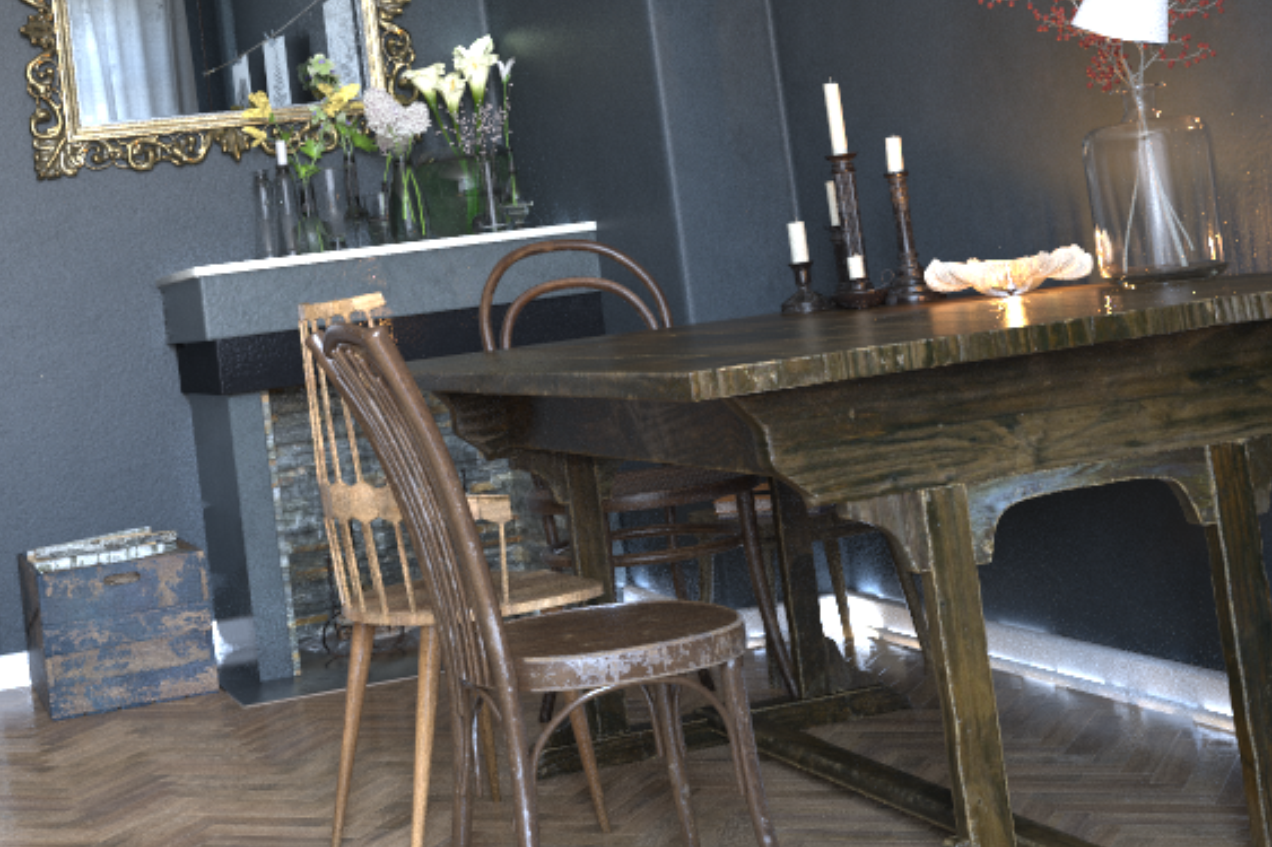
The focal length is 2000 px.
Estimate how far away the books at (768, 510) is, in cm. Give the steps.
Edge pixels: (715, 515), (828, 511)
Physical span: about 23.3 cm
Span in pixels = sqrt((828 - 715)^2 + (515 - 511)^2) = 113 px
Distance = focal length * physical span / span in pixels = 2000 * 23.3 / 113 = 412.4 cm
